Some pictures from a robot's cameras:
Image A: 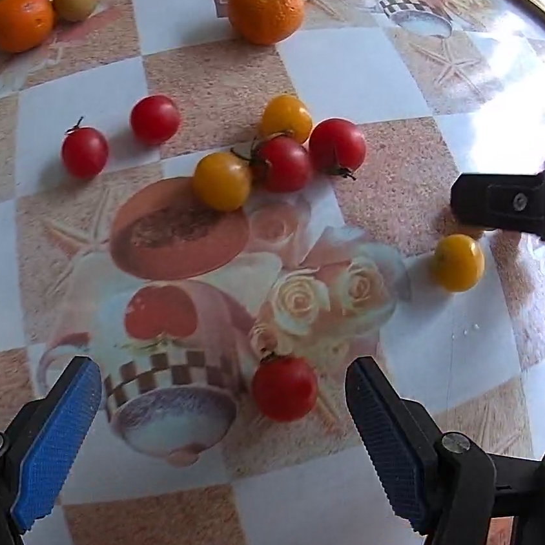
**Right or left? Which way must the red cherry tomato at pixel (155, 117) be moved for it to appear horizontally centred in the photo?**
right

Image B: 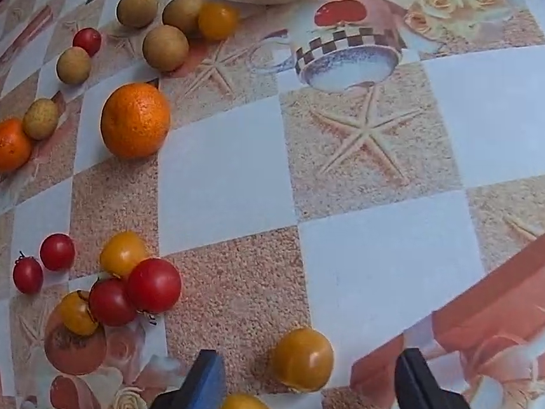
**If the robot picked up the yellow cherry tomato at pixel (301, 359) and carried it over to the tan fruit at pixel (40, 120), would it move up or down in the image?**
up

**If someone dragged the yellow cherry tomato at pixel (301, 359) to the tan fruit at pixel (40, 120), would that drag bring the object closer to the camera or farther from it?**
farther

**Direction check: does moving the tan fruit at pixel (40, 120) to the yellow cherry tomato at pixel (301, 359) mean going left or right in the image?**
right

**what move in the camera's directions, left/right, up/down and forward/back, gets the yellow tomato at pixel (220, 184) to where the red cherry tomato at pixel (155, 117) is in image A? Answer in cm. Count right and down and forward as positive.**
[-2.5, -2.9, 0.9]

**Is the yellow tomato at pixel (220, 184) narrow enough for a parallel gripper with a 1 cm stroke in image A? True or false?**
false

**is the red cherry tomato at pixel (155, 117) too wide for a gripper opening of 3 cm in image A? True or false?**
false

